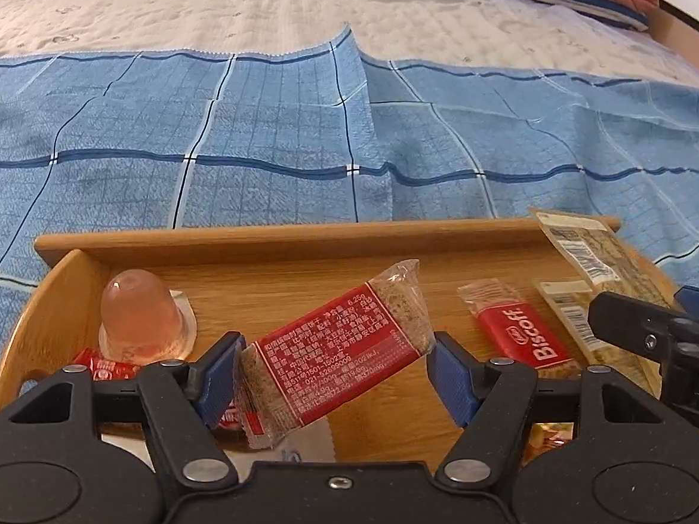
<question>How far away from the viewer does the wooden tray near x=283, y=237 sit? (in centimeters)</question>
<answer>Roughly 22.5 cm</answer>
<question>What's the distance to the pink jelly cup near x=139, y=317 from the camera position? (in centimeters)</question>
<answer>Roughly 16.8 cm</answer>
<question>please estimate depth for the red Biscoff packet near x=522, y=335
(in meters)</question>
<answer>Roughly 0.200 m</answer>
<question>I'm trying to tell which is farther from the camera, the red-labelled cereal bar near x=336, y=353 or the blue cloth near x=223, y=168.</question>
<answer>The blue cloth</answer>
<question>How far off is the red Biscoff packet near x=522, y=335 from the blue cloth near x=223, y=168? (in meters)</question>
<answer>Roughly 0.201 m</answer>
